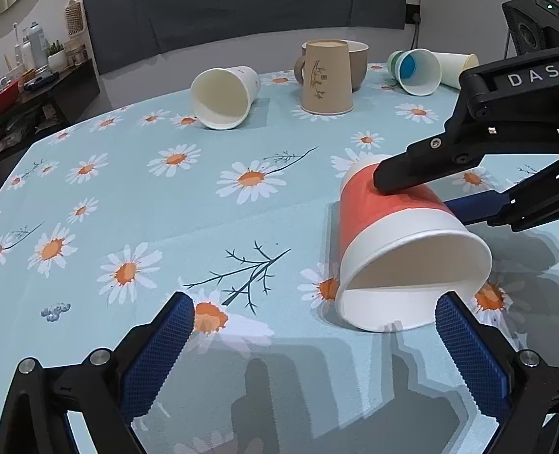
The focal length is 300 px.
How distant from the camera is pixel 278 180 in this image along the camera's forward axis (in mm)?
254

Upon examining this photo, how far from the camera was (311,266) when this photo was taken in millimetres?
188

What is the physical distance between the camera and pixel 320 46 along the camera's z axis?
29.4cm

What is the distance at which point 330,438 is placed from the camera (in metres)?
0.113

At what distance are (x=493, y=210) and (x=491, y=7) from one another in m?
0.940

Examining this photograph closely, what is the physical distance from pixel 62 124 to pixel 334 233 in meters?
0.831

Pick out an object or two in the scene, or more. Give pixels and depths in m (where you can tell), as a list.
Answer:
- shelf (20, 107)
- daisy tablecloth (129, 194): 0.262 m
- brown mug (356, 58): 0.352 m
- white cup (223, 98): 0.323 m
- cream cup (458, 67)
- blue-lined cup (413, 71): 0.434 m

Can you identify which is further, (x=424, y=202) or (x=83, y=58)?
(x=83, y=58)

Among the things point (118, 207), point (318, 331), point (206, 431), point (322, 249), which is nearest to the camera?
point (206, 431)

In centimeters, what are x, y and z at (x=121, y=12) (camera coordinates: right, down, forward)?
(-54.3, -67.7, 69.0)

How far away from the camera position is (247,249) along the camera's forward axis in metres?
0.203

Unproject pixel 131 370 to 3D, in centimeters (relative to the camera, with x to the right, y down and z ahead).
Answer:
(-4.2, 4.0, 6.9)

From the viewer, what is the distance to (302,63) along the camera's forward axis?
0.344 m

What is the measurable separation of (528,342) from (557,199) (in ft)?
0.289

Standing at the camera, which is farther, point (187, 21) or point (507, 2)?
point (187, 21)

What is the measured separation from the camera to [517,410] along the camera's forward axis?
1.63 inches

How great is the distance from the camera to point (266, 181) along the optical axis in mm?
256

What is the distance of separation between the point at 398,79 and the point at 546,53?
1.215 ft
